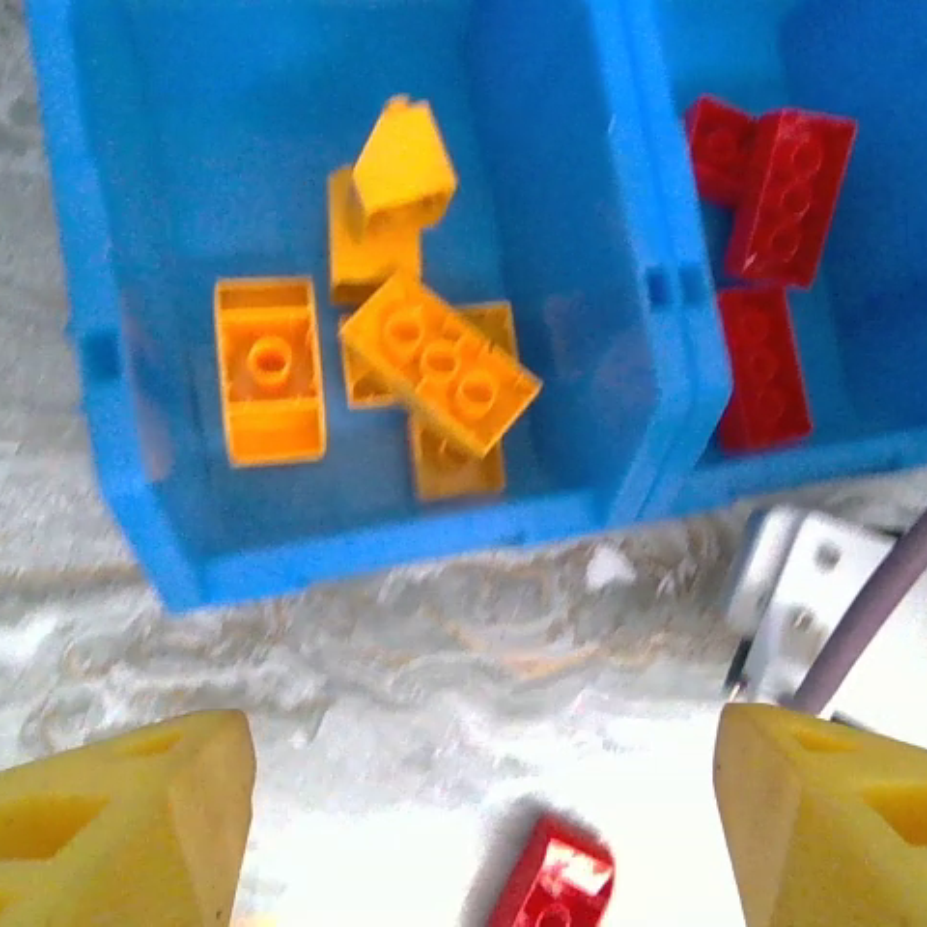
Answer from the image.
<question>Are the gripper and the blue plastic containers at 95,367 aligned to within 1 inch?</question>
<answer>no</answer>
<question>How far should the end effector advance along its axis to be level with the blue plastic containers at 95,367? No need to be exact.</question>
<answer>roughly 4 inches</answer>
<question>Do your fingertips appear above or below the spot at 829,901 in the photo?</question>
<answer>above</answer>
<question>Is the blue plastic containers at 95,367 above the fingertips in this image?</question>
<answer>yes</answer>
